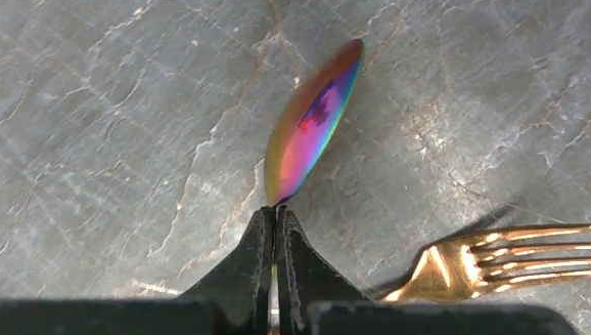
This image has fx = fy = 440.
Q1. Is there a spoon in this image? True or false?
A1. True

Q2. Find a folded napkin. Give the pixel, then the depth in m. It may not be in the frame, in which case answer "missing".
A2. missing

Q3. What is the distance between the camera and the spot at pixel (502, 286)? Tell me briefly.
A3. Somewhere near 0.156 metres.

